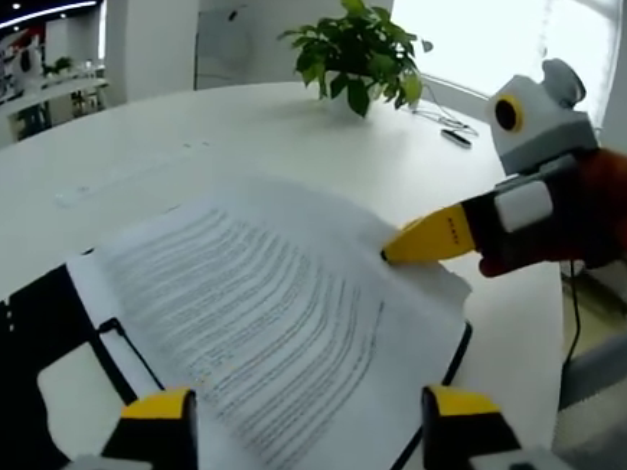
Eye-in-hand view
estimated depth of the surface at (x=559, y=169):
5.1 in
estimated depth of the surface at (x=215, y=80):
117.4 in
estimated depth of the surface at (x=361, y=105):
27.6 in
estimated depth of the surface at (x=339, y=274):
9.9 in
